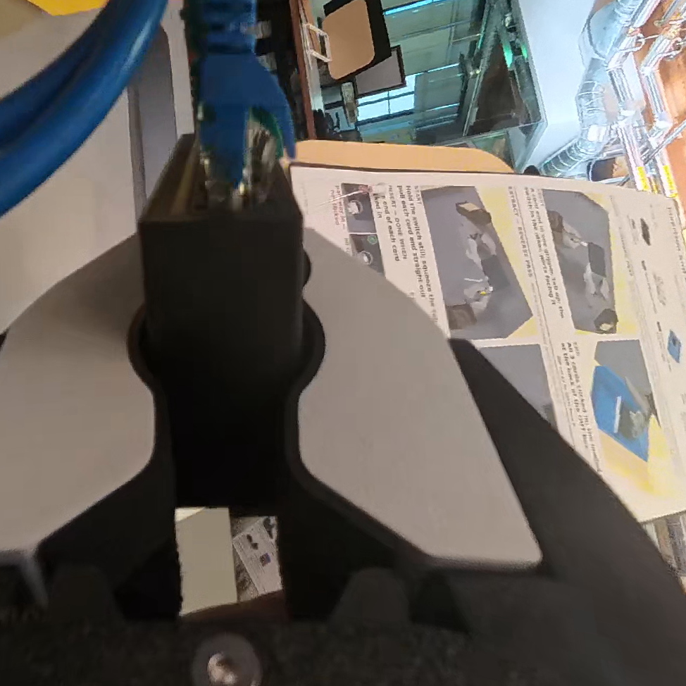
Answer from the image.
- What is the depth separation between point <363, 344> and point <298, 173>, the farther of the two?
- I'd say 0.323 meters.
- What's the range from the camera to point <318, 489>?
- Approximately 0.073 meters.
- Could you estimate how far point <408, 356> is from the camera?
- It's roughly 0.095 meters from the lens.
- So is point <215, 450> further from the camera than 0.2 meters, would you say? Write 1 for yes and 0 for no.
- 0
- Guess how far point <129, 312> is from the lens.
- 0.093 meters or so.
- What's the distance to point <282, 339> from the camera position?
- The camera is 0.086 meters from point <282, 339>.
